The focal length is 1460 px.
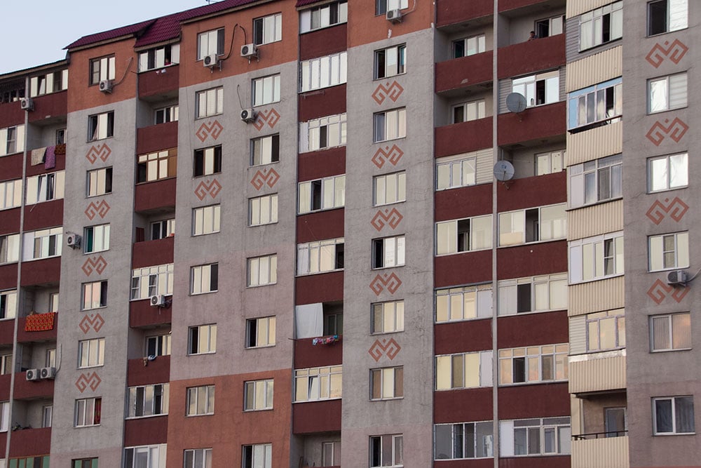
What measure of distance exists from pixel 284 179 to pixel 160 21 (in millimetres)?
11814

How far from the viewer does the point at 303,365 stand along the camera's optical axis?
57.6 metres

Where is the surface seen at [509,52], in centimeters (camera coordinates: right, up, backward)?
(605, 689, -5553)

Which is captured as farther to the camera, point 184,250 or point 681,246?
point 184,250

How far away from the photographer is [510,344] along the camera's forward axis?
52750 millimetres

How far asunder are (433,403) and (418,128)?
10807 millimetres

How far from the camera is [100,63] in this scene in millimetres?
66875

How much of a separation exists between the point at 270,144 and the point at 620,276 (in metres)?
17.9

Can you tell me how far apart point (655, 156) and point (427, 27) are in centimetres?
1241

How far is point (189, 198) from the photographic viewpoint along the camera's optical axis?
62406 mm

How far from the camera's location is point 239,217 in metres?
60.8

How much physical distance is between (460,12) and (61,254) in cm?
2145

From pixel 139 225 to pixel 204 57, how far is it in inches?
311

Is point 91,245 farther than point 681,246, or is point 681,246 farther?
point 91,245

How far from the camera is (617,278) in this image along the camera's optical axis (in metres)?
49.3

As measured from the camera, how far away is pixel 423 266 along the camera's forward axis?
182 feet

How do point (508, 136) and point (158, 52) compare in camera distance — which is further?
point (158, 52)

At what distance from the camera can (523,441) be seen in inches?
2029

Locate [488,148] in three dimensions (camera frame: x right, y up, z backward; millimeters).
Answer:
(5216, 3238, -55156)

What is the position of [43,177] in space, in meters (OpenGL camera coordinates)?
(-14.17, 2.59, -67.31)

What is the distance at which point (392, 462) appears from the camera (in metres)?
54.5
